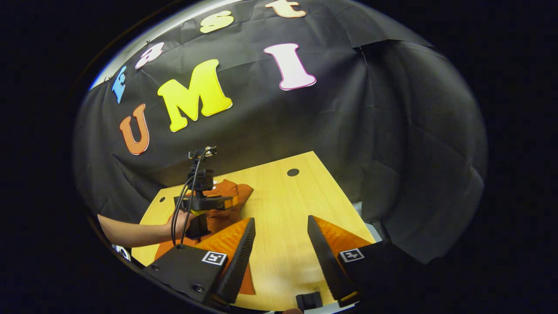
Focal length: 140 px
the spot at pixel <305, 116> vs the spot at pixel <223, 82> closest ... the spot at pixel <223, 82>
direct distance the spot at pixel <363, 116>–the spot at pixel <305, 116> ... 13.8 in
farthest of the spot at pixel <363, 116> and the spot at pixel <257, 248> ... the spot at pixel <363, 116>
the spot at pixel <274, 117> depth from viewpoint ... 24.3 in
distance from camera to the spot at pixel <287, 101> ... 23.1 in
